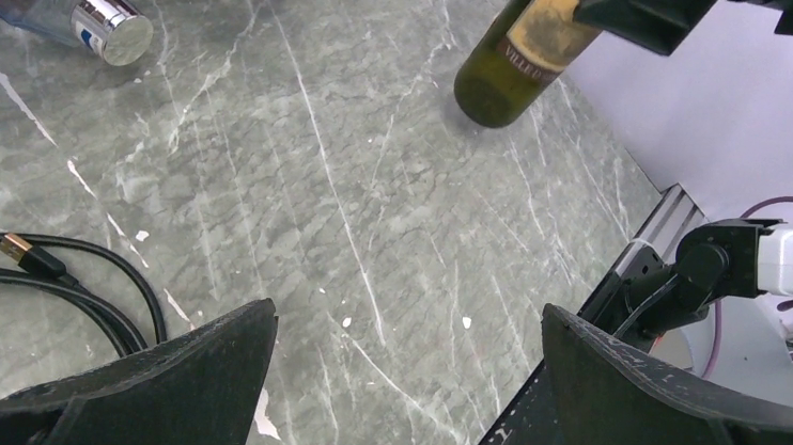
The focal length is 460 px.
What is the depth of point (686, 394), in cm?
7.7
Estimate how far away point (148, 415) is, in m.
0.081
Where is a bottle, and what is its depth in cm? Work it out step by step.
Position in the image: (532, 42)
Opposite edges: (490, 26), (550, 83)
Apparent size = √((550 − 490)² + (83 − 26)²) = 83 px
Physical size ≈ 6.9 cm
Depth = focal length × physical size ÷ apparent size = 460 × 6.9 ÷ 83 = 38.2 cm
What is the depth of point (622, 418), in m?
0.088
